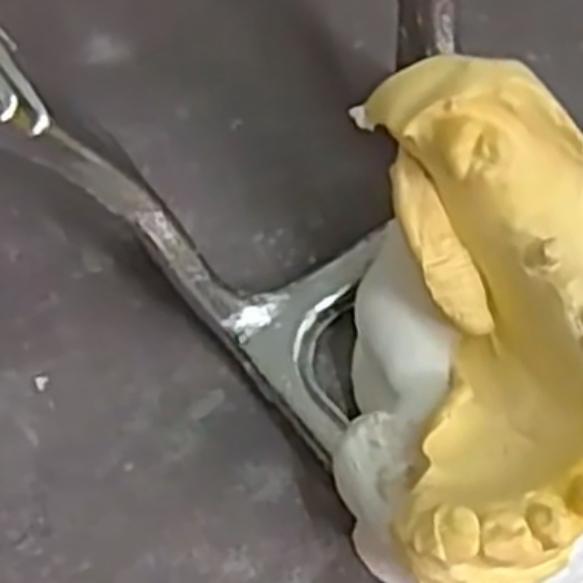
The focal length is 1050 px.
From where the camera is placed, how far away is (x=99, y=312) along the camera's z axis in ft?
0.586

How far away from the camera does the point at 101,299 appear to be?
179 mm

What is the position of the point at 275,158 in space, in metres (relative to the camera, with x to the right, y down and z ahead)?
(-0.003, -0.023, 0.186)

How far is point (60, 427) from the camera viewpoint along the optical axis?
17.2 cm

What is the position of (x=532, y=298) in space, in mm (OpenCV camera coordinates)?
(34, 1, 144)

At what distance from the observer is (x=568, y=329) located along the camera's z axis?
14.0 cm

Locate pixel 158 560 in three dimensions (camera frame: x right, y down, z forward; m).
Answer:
(-0.020, 0.041, 0.163)

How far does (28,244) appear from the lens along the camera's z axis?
184 mm

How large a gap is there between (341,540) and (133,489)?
0.034 m

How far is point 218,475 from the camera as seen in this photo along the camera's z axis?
0.167 meters

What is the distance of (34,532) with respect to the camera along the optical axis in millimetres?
165

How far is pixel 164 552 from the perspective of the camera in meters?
0.163

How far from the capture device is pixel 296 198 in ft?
0.600
